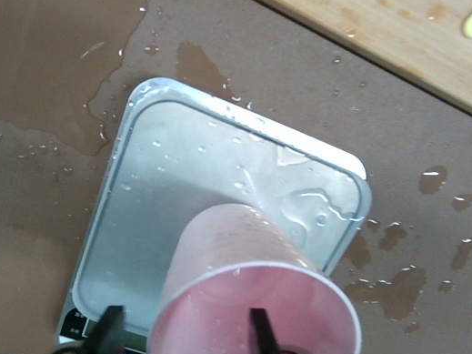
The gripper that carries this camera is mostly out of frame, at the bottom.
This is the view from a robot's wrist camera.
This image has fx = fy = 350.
Give me the side offset to the cup at (236,264), measured from the fingertips. Measure in millimeters.
20mm right
Are my fingertips within 100mm of the puddle at (396,295)?
no
